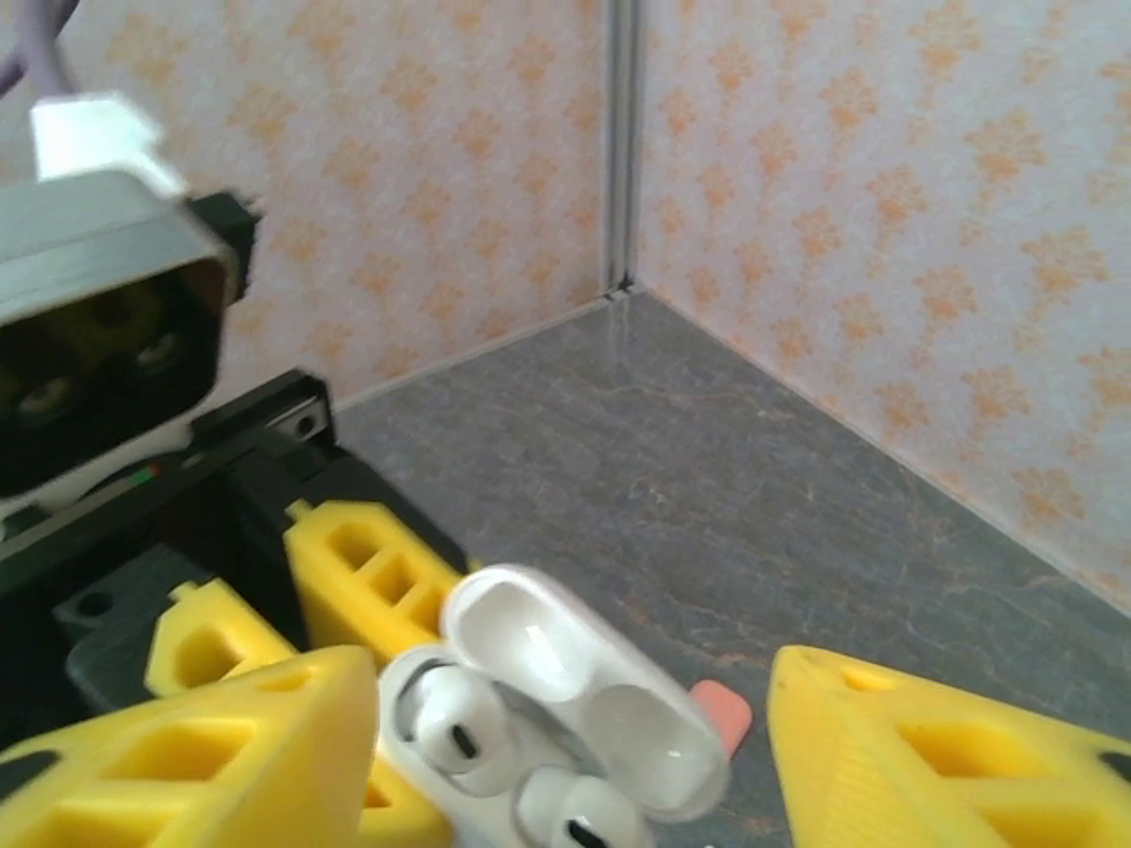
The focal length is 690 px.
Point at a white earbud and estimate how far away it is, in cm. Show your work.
Location: (562, 811)
Edges: (516, 807), (635, 807)
Apparent size = 635 - 516 = 119 px
Real size ~ 2.0 cm
Depth = focal length * real size / apparent size = 690 * 2.0 / 119 = 11.6 cm
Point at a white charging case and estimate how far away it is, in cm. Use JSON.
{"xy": [513, 626], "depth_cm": 12.9}
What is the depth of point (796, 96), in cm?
64.0
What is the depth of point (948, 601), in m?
0.543
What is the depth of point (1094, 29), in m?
0.440
